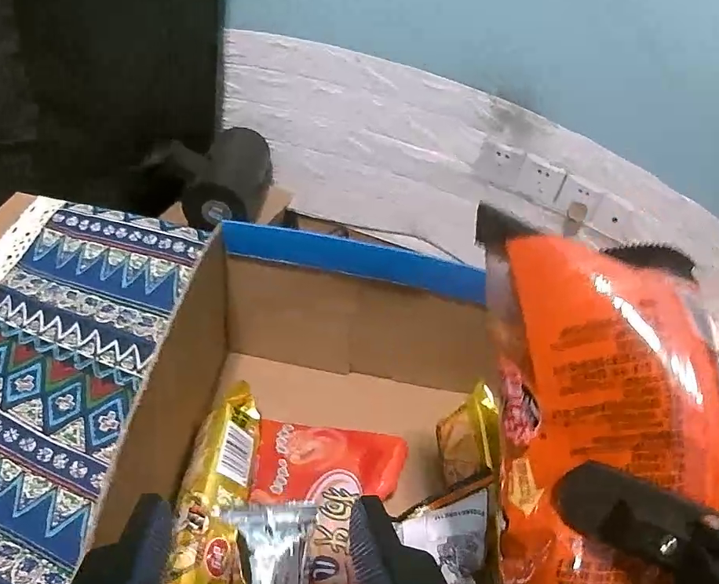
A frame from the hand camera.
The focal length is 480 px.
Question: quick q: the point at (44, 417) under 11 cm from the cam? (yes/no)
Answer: no

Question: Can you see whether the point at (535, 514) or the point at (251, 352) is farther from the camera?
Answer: point at (251, 352)

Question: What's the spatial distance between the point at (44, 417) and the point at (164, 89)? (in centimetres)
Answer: 59.9

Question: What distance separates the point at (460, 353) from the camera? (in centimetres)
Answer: 33.1

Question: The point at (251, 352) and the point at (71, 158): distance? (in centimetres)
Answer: 42.6

